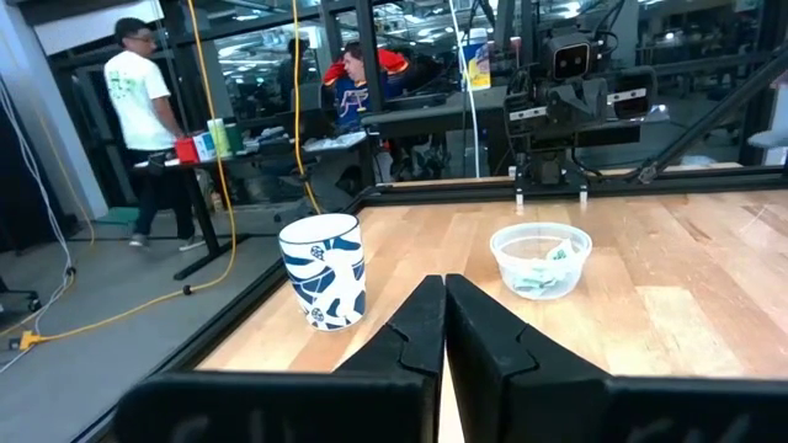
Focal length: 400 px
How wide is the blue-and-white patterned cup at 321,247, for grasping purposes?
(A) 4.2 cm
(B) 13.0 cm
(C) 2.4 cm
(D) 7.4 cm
D
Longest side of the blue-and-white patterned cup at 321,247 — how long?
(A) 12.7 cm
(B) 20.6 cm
A
